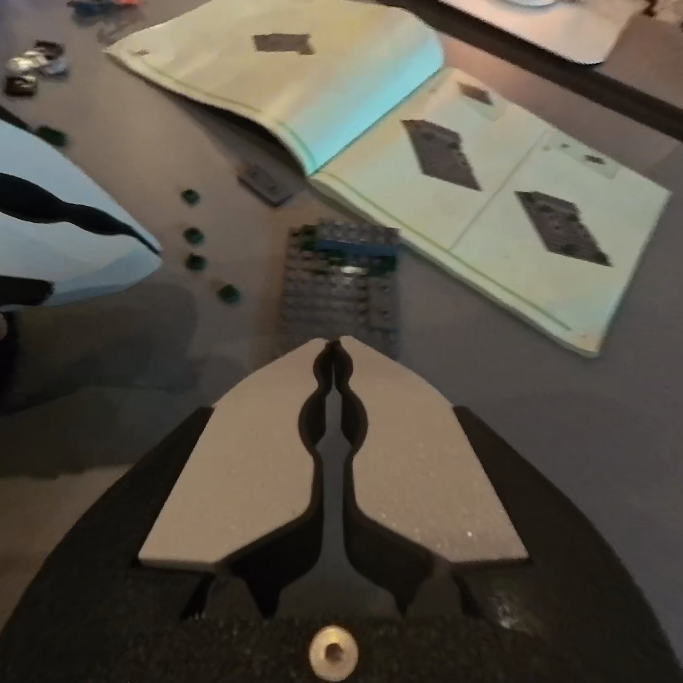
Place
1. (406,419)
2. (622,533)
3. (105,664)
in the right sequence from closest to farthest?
(105,664), (406,419), (622,533)

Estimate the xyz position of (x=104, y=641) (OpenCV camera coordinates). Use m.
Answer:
(-0.031, 0.040, 0.051)

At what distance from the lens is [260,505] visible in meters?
0.070

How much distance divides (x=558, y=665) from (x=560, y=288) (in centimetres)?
24.0

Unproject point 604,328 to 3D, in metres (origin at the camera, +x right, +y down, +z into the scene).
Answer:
(0.152, -0.006, 0.240)

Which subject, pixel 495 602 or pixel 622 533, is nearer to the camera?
pixel 495 602

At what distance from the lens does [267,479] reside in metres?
0.075

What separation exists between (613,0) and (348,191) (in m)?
0.421

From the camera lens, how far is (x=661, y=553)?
183 millimetres

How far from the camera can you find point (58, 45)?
299 millimetres

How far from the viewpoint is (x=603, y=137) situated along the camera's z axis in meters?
0.337

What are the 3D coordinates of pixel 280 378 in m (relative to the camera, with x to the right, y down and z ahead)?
(-0.016, 0.010, 0.105)

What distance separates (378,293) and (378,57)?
193 mm

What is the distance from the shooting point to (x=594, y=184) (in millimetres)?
304

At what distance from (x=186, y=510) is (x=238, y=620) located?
0.025 metres

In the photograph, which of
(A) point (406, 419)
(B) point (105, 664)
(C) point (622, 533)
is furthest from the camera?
(C) point (622, 533)

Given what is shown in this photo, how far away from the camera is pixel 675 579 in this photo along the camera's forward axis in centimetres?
17.8

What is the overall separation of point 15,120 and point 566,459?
0.867 feet

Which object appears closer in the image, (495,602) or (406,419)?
(495,602)

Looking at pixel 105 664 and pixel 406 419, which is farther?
pixel 406 419

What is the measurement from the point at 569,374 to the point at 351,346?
0.161 m

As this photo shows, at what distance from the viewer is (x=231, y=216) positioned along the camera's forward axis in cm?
24.8

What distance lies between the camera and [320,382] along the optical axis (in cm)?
10.8
